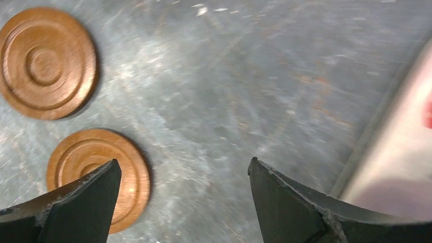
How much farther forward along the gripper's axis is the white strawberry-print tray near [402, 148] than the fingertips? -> 55 mm in the pointing direction.
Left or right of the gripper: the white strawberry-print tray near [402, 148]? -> It's right for the white strawberry-print tray near [402, 148].
